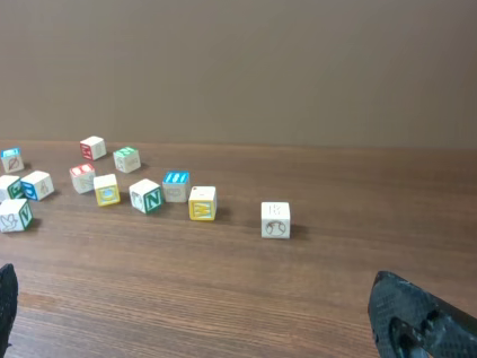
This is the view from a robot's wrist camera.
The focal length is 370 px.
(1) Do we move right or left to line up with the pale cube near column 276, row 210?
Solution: Right.
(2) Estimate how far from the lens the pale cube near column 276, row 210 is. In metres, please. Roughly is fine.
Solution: About 0.40 m.
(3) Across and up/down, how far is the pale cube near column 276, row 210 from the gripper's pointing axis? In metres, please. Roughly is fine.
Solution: Right: 0.09 m / down: 0.15 m.
